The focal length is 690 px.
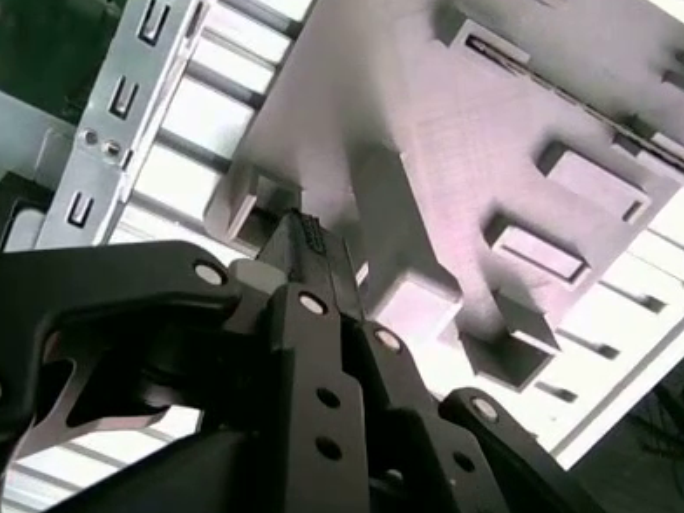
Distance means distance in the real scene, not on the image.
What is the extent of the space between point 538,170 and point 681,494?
5.197ft

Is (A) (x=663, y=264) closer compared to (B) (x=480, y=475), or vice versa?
(B) (x=480, y=475)

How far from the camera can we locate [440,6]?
0.340m

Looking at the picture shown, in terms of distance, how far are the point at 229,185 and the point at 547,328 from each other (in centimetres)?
19.9

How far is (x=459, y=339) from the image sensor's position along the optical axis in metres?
0.428

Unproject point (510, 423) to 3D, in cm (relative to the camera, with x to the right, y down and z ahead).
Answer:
(2.9, 2.9, 12.2)

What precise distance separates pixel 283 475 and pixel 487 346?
1.214 ft

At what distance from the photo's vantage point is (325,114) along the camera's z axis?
360 mm

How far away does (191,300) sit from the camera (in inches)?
4.16

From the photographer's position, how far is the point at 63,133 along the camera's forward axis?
0.658ft

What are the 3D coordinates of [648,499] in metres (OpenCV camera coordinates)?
(0.716, 0.575, 1.682)

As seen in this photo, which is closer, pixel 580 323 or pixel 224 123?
pixel 224 123

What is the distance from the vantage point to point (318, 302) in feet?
0.407

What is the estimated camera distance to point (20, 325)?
81mm

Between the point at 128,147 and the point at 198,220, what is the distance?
0.660ft

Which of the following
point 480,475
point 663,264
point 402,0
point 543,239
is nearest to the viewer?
point 480,475

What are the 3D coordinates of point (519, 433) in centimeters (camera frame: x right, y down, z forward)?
(3.0, 3.0, 12.0)

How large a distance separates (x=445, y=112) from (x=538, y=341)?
133 millimetres

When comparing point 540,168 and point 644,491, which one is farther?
point 644,491

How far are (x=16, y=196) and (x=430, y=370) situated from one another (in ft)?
1.007

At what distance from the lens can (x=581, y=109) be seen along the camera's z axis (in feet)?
1.206

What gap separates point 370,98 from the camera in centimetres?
35.8

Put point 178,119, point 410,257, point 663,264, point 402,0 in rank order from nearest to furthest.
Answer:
point 410,257 → point 402,0 → point 178,119 → point 663,264
